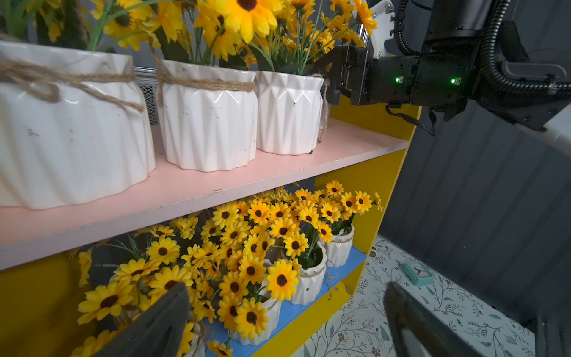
What forward advance puts the fingertips level with the twine near (211, 84), in centimetres? 10.3
In the wrist camera image, what side-to-side and up-down translation aligns the tool tip with the twine near (211, 84), in centimetres? left: 5.7, then up: 7.9
How distant is the sunflower pot near (76, 143) from the gripper fingertips, in centimetres? 13.5
